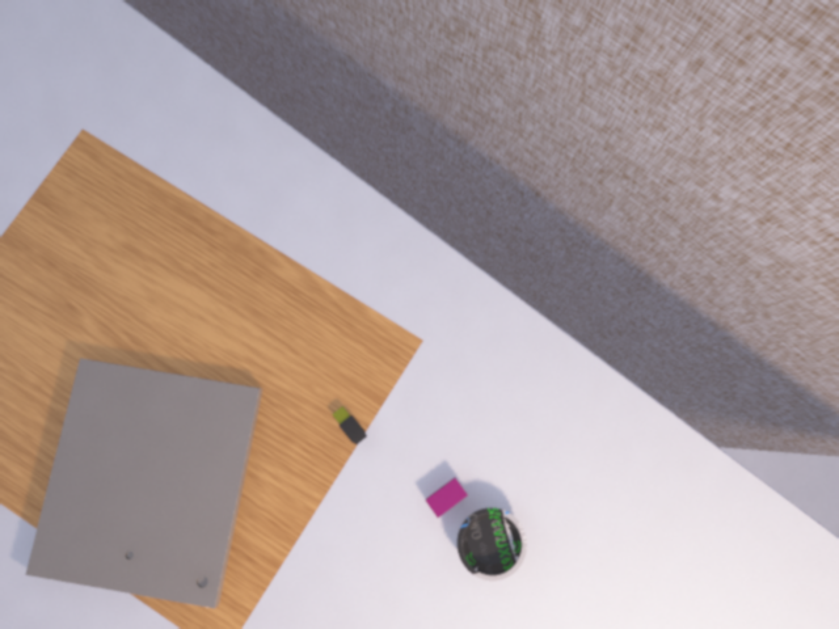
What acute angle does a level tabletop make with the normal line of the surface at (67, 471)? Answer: 90 degrees
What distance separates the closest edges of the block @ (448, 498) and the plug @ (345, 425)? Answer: 8cm
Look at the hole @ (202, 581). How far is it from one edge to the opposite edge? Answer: 1cm
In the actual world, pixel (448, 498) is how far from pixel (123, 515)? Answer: 30cm
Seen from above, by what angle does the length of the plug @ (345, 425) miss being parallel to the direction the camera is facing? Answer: 39 degrees
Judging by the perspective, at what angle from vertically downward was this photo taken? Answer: 10 degrees
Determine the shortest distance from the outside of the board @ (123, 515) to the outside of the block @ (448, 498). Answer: 17cm
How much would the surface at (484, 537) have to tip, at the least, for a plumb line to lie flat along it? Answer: 90 degrees
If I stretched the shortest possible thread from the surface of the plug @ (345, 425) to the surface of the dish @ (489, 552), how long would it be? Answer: 12cm
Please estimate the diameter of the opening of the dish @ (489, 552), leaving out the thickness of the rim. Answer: 5cm
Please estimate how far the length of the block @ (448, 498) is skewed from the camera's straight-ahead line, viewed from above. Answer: 55 degrees
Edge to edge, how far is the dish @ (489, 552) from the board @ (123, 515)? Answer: 20cm
